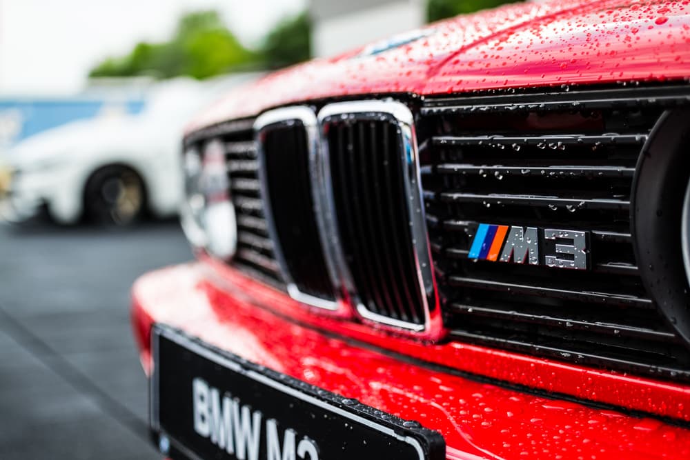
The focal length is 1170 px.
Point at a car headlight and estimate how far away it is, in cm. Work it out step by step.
Pixel: (208, 201)
Edges: (205, 146), (217, 256)
Apparent size = √((217 − 205)² + (256 − 146)²) = 111 px
True size ≈ 12.6 cm
Depth = focal length × true size ÷ apparent size = 1170 × 12.6 ÷ 111 = 132.8 cm
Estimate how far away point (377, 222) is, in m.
0.968
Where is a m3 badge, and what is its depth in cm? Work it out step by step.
Pixel: (530, 245)
Edges: (472, 241), (588, 251)
Apparent size = √((588 − 472)² + (251 − 241)²) = 116 px
True size ≈ 8.5 cm
Depth = focal length × true size ÷ apparent size = 1170 × 8.5 ÷ 116 = 85.7 cm
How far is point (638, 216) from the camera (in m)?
0.797
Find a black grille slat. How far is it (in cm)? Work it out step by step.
Pixel: (374, 216)
Edges: (355, 121), (397, 320)
Apparent size = √((397 − 355)² + (320 − 121)²) = 203 px
True size ≈ 16.9 cm
Depth = focal length × true size ÷ apparent size = 1170 × 16.9 ÷ 203 = 97.4 cm
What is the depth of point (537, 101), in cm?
83.0
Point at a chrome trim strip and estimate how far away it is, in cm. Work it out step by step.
Pixel: (412, 209)
Edges: (357, 101), (410, 329)
Apparent size = √((410 − 357)² + (329 − 101)²) = 234 px
True size ≈ 18.6 cm
Depth = focal length × true size ÷ apparent size = 1170 × 18.6 ÷ 234 = 93.0 cm
